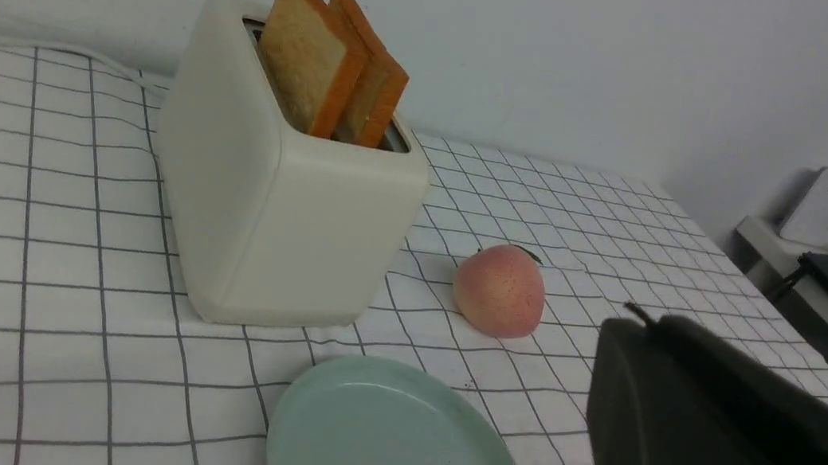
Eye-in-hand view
Question: What gripper opening do I need for the peach? Tell me briefly.
Answer: Something like 7.7 cm.

Question: Which one is farther, camera-wise: the plate or the peach? Tell me briefly.
Answer: The peach, it's more distant.

